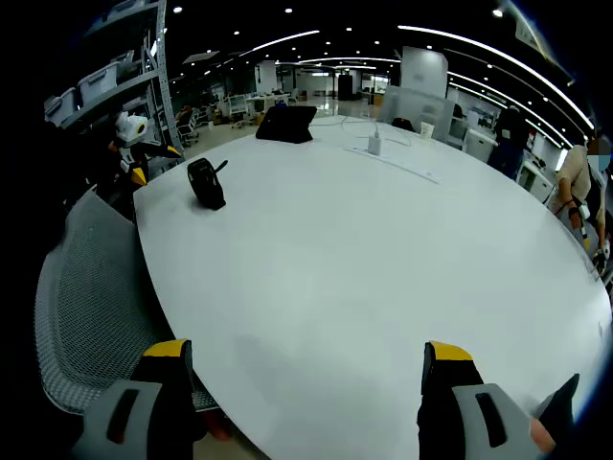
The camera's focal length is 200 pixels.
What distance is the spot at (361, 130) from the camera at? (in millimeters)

The z-distance from the camera to the spot at (361, 130) is 673 millimeters.

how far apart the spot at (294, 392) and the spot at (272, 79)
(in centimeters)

Taking depth into account, the spot at (294, 392) and the spot at (272, 79) are 637.0 centimeters apart.

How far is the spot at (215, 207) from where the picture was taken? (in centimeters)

The z-distance from the camera to the spot at (215, 207) is 34.8 centimeters.

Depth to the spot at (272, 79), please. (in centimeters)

Measured from the camera, the spot at (272, 79) is 426.8 centimeters away.

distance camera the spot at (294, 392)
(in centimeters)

Seen from the camera, the spot at (294, 392) lies at a depth of 14.8 centimeters.

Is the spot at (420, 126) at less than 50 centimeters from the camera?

no

